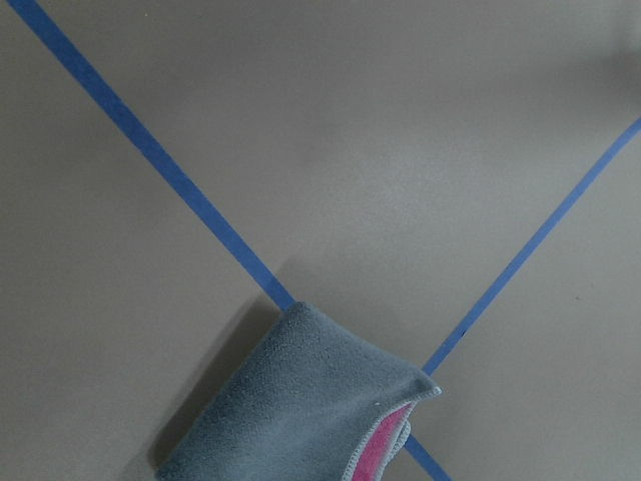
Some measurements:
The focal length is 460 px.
**Question:** What is the distance between the camera and pixel (68, 184)? Reply in plain English.
**Answer:** The distance from the camera to pixel (68, 184) comes out to 22.8 cm.

**Question:** distance between pixel (100, 460) and pixel (318, 453)? Reply in plain English.
**Answer:** A straight line from pixel (100, 460) to pixel (318, 453) would be 12.1 cm long.

**Question:** Depth reading at pixel (485, 393)? Reply in plain English.
**Answer:** Judging by eye, pixel (485, 393) is 36.0 cm from the camera.

**Question:** Estimate the distance that separates pixel (200, 217) and pixel (536, 230). Reply in plain English.
**Answer:** The 3D distance between pixel (200, 217) and pixel (536, 230) comes to 25.8 cm.

**Question:** Find which of pixel (536, 230) and pixel (318, 453) lies farther from the camera. Reply in plain English.
**Answer:** Between pixel (536, 230) and pixel (318, 453), the object deeper in the scene is pixel (536, 230).

**Question:** What's the depth to pixel (200, 217)? Reply in plain English.
**Answer:** Seen from the camera, pixel (200, 217) lies at a depth of 25.6 cm.

**Question:** How far is pixel (195, 379) from where the picture was taken? Reply in plain English.
**Answer:** The range from the camera to pixel (195, 379) is 26.4 cm.

**Question:** How long would a straight line from pixel (68, 184) to pixel (485, 393) be? Reply in plain English.
**Answer:** A straight line from pixel (68, 184) to pixel (485, 393) would be 31.9 cm long.

